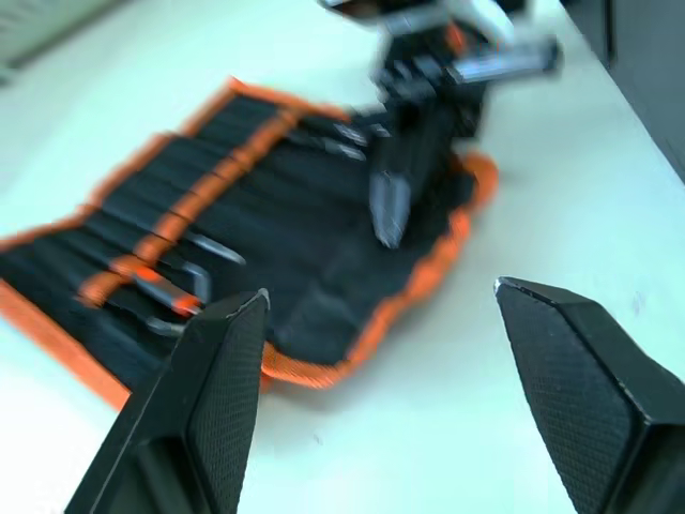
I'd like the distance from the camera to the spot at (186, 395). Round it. Its depth is about 6 cm.
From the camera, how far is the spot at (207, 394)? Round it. Maybe 6 cm.
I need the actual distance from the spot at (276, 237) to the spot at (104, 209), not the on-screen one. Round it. My estimate is 11 cm.
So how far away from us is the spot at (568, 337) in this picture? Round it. Looks like 7 cm.
